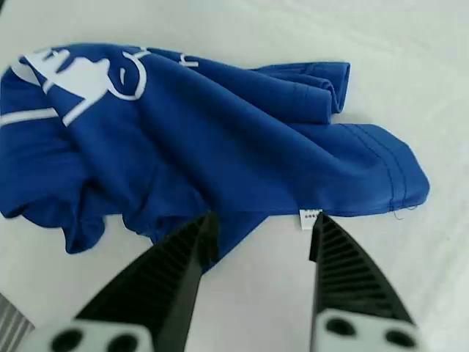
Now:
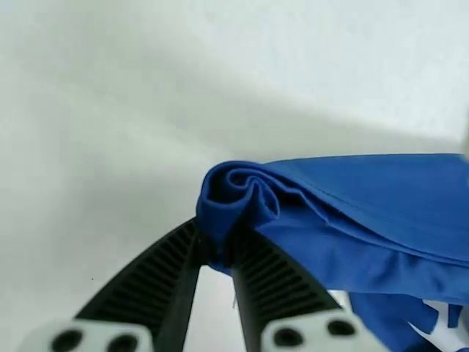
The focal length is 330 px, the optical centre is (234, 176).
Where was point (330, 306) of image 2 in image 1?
on the gripper
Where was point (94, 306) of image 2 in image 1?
on the gripper
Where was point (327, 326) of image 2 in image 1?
on the gripper
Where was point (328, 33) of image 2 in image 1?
out of view
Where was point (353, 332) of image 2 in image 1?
on the gripper
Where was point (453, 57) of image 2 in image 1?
out of view
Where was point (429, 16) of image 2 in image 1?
out of view
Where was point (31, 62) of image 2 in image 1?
out of view
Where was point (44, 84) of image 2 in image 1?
out of view
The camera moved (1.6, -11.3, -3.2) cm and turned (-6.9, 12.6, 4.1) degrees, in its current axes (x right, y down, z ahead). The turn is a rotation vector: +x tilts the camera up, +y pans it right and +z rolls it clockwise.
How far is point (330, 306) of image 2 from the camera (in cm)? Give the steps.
In image 1: it moves with the camera, so can't triangulate
Estimated depth ≈ 8.2 cm
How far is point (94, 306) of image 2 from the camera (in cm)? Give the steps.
In image 1: it moves with the camera, so can't triangulate
Estimated depth ≈ 8.2 cm
